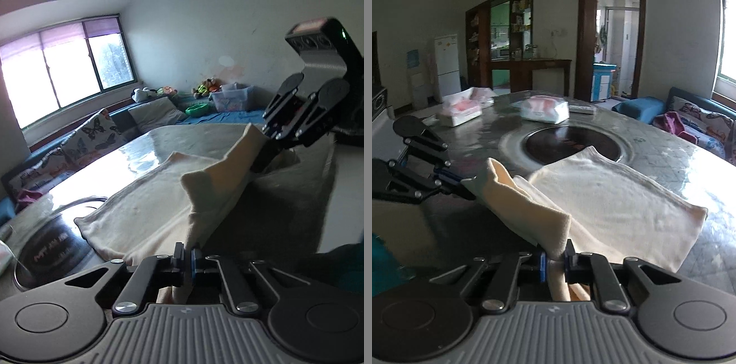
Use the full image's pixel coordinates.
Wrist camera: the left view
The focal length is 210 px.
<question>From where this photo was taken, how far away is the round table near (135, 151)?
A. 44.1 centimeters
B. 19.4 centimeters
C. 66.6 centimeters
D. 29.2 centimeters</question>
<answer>C</answer>
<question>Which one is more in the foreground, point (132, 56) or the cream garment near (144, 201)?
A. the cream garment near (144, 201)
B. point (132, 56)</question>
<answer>A</answer>
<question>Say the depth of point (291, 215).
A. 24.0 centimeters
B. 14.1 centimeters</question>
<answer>A</answer>
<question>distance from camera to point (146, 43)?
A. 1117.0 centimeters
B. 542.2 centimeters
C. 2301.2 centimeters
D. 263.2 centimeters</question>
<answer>D</answer>
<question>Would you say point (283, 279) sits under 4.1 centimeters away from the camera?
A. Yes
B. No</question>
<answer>B</answer>
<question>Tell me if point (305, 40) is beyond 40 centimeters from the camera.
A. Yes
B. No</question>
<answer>B</answer>
